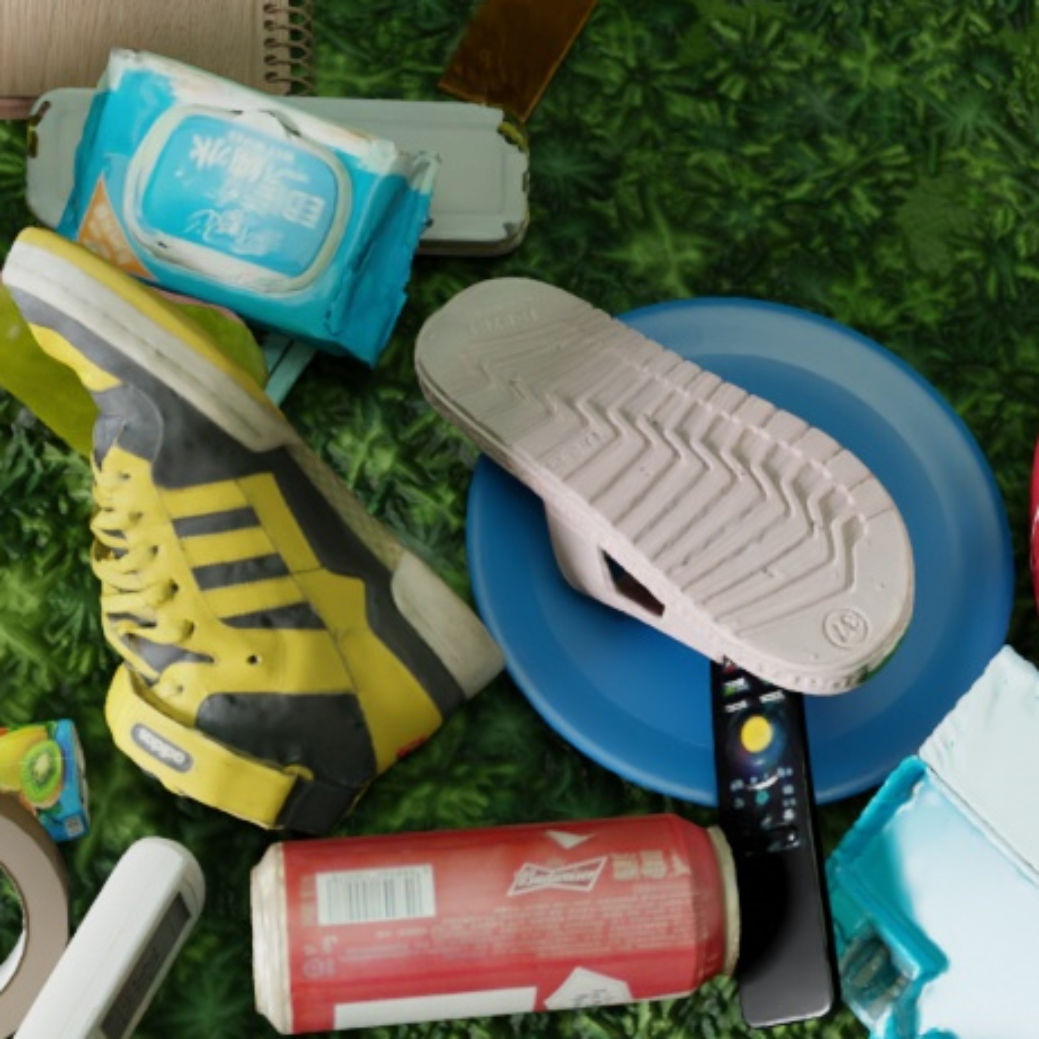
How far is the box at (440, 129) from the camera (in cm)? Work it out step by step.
Opposite edges: (27, 164), (526, 180)
Physical span parallel to the image plane ≈ 21.2 cm
Span in pixels = √((526 - 27)² + (180 - 164)²) = 499 px
Focal length ≈ 2070 px
Distance from the camera = focal length · physical span / span in pixels = 2070 · 21.2 / 499 = 87.9 cm
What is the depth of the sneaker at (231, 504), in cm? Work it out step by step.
Opposite edges: (0, 278), (430, 737)
Physical span parallel to the image plane ≈ 22.3 cm
Span in pixels = √((430 - 0)² + (737 - 278)²) = 629 px
Distance from the camera = focal length · physical span / span in pixels = 2070 · 22.3 / 629 = 73.4 cm
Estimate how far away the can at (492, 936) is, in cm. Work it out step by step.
Opposite edges: (252, 940), (738, 906)
Physical span parallel to the image plane ≈ 17.5 cm
Span in pixels = √((738 - 252)² + (940 - 906)²) = 487 px
Distance from the camera = focal length · physical span / span in pixels = 2070 · 17.5 / 487 = 74.4 cm
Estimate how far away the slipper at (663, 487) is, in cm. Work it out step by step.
Opposite edges: (415, 352), (911, 619)
Physical span parallel to the image plane ≈ 21.9 cm
Span in pixels = √((911 - 415)² + (619 - 352)²) = 563 px
Distance from the camera = focal length · physical span / span in pixels = 2070 · 21.9 / 563 = 80.5 cm
